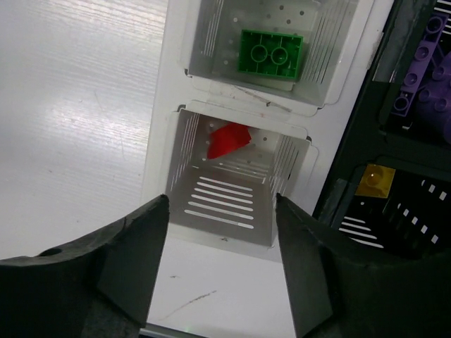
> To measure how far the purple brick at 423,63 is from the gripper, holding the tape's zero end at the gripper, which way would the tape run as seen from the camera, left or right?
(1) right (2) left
1
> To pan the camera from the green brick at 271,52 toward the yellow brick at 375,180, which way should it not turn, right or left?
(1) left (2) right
1
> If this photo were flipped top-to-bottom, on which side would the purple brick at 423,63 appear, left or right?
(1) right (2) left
1
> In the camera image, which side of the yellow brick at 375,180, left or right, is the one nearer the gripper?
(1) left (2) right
1
